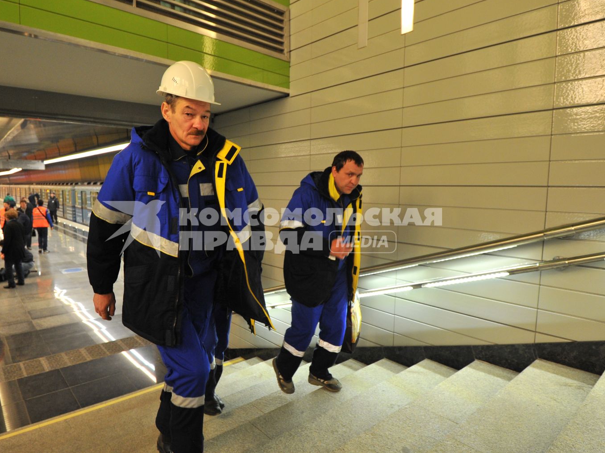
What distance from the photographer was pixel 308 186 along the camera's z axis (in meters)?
2.88

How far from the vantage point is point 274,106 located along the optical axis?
16.6 feet

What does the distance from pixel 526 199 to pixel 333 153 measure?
6.54ft

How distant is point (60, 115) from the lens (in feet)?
14.4

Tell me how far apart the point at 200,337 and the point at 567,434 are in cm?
169

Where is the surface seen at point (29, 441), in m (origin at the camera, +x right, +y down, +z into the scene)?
(-1.84, 1.45, 2.47)

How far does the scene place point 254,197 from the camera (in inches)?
84.1

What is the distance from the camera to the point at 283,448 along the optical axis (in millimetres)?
2026

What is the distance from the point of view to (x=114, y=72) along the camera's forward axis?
3.77m

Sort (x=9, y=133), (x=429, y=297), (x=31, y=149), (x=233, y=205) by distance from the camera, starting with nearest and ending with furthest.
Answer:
(x=233, y=205) → (x=429, y=297) → (x=9, y=133) → (x=31, y=149)

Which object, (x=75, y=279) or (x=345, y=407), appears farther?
(x=75, y=279)

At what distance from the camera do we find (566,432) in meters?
1.81

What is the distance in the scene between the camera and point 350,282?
2.97m

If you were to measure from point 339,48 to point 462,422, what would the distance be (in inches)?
141

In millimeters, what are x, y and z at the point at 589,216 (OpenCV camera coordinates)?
(1813, -64, 2651)

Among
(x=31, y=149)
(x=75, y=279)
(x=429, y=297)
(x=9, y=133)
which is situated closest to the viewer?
(x=429, y=297)

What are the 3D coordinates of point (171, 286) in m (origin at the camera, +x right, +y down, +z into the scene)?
(-0.58, 0.26, 1.66)

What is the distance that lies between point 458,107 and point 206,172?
2309 millimetres

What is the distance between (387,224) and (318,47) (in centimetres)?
219

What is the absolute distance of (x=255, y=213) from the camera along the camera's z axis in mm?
2121

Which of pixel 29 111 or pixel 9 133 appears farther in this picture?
pixel 9 133

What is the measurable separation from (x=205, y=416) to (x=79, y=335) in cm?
383
